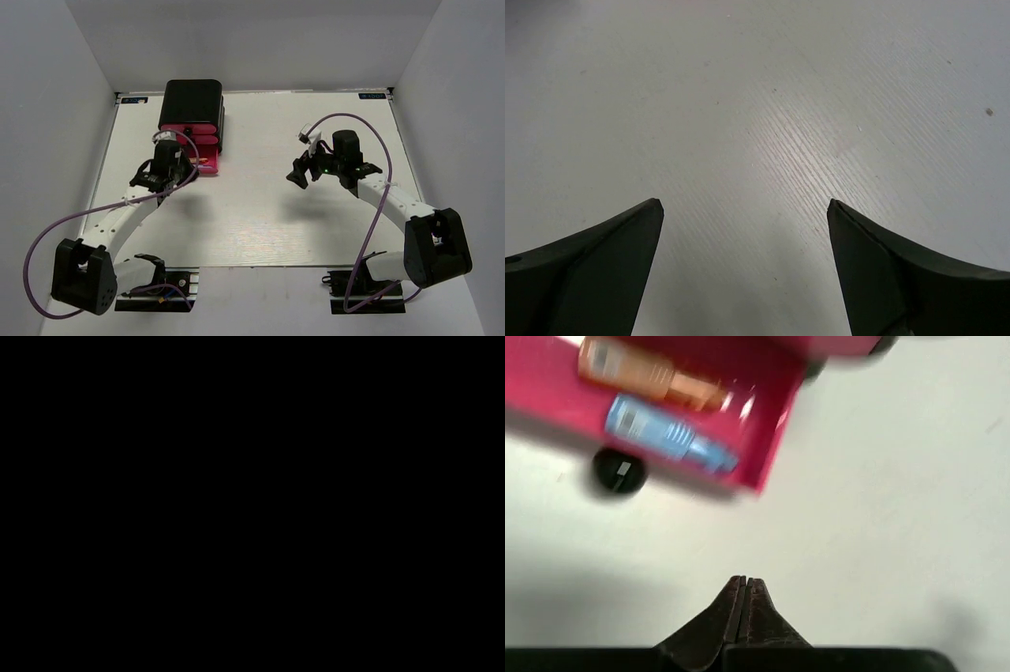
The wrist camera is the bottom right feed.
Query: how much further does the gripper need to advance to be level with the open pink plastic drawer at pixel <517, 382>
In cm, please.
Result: 11.2 cm in the pointing direction.
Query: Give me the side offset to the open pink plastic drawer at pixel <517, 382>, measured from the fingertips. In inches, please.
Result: Roughly 5.0 in to the left for the open pink plastic drawer at pixel <517, 382>.
